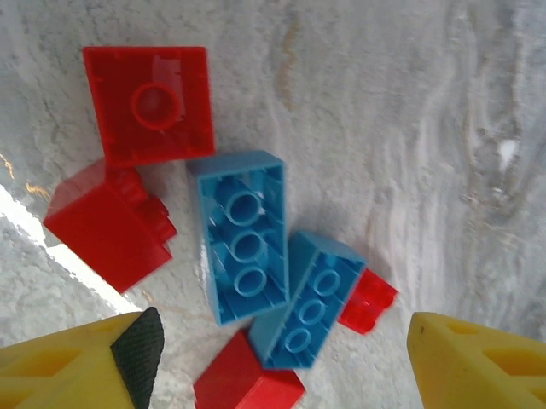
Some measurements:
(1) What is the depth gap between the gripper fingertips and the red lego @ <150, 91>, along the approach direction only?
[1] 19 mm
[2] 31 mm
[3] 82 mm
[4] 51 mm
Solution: 2
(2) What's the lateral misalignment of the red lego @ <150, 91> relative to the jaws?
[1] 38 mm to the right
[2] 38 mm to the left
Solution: 2
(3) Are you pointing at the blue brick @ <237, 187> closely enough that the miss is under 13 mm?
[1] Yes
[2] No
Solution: 2
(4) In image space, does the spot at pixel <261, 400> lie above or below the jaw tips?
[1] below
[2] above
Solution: 1
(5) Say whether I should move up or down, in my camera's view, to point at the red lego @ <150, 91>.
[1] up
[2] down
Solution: 1
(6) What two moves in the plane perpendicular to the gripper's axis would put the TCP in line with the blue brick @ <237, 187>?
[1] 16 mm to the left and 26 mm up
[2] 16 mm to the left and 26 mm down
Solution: 1
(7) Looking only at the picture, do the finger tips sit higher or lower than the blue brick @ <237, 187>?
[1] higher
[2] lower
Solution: 2
